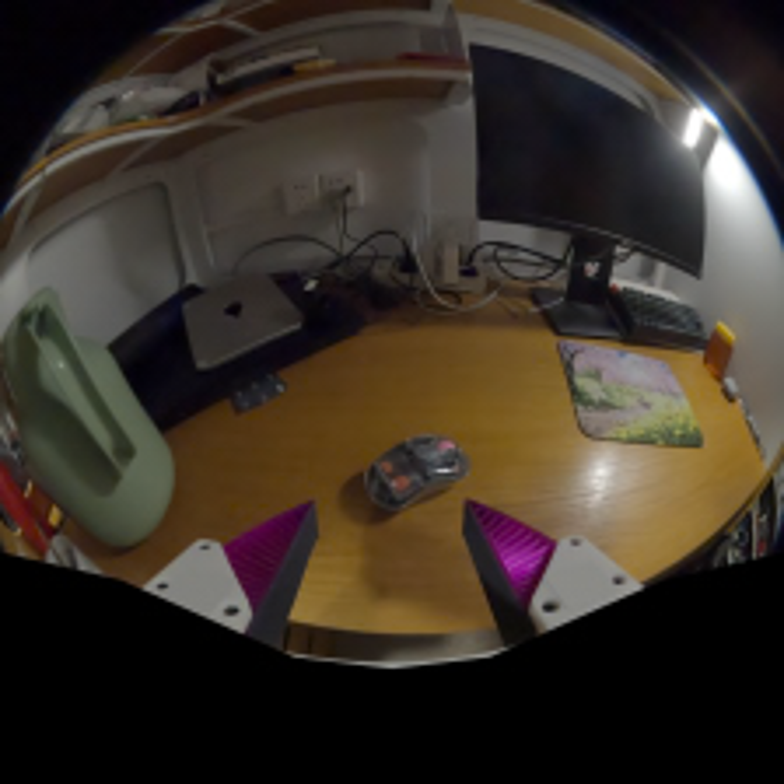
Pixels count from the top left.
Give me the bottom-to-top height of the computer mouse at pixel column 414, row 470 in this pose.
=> 3.6 centimeters
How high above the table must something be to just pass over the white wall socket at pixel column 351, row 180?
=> 24.4 centimeters
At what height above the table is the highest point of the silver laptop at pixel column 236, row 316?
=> 7.2 centimeters
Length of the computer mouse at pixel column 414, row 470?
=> 9.0 centimeters
